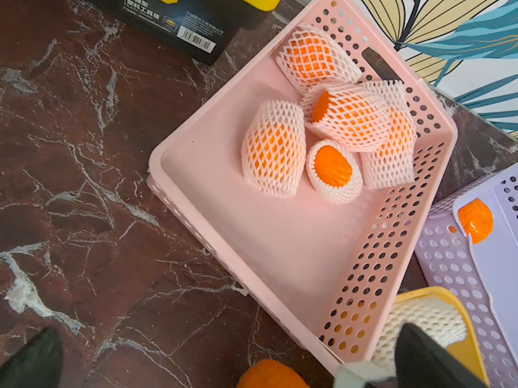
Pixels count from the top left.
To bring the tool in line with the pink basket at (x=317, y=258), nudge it right.
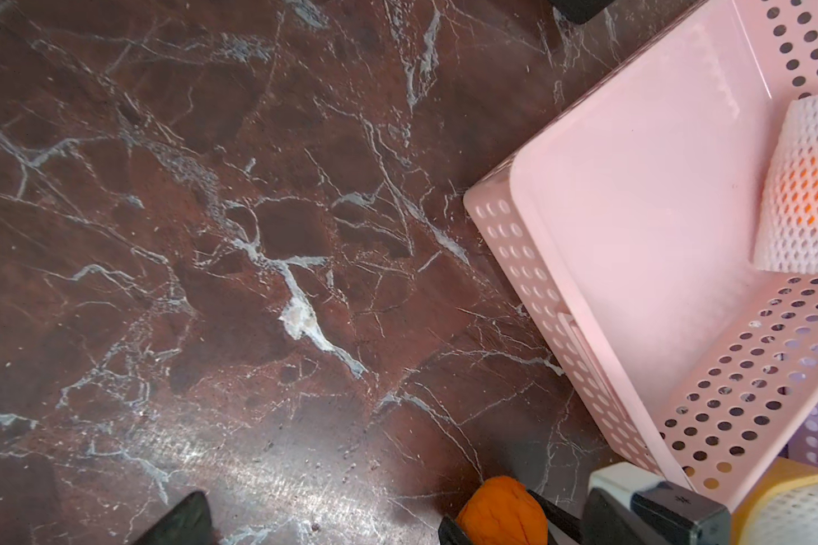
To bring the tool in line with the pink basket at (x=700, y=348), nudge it right.
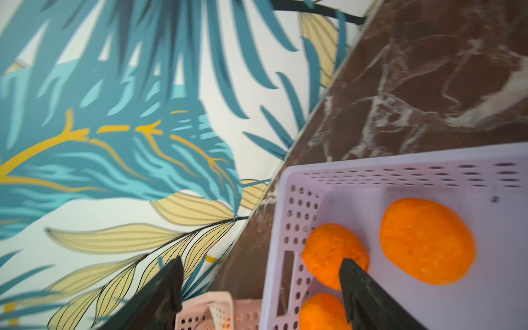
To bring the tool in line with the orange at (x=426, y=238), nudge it right.
